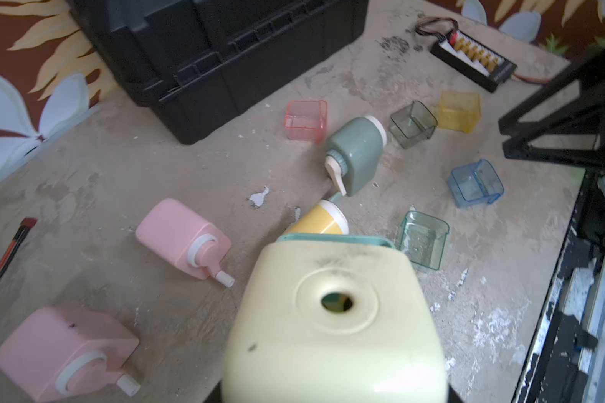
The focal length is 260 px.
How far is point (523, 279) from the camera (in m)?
0.330
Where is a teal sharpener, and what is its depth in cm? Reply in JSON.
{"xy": [335, 329], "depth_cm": 6.0}
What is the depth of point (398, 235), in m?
0.350
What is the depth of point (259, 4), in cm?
32.7
